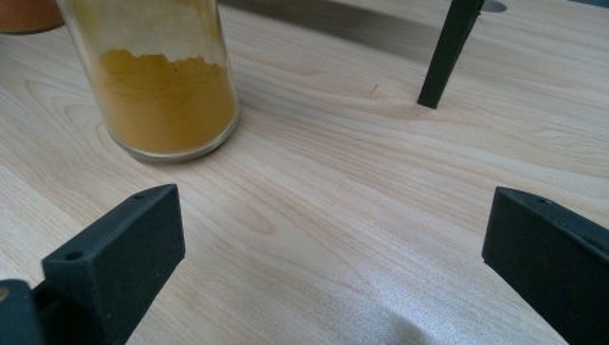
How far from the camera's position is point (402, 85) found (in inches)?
7.22

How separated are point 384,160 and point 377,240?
4.2 centimetres

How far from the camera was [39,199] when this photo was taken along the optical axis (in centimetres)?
12.2

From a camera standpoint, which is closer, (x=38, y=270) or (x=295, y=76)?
(x=38, y=270)

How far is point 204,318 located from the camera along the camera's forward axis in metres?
0.096

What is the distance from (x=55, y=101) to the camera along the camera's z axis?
162 millimetres

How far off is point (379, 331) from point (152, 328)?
69mm

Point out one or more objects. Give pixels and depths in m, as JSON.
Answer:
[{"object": "yellow jar", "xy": [164, 79], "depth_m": 0.110}]

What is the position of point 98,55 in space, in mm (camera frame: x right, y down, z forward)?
(-69, -39, 103)

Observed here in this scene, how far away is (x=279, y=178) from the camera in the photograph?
0.133 metres

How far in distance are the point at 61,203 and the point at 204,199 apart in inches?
2.17

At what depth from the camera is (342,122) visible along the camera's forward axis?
0.159 m

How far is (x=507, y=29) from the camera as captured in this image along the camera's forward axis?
0.248m

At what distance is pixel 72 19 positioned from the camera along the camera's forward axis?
3.81 inches

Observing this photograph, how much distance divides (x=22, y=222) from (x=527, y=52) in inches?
12.04

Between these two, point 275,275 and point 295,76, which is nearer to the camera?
point 275,275

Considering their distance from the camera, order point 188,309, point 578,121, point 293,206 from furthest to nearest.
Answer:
point 578,121 → point 293,206 → point 188,309

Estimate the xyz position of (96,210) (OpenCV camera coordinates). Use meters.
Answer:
(-0.079, 0.014, 0.119)
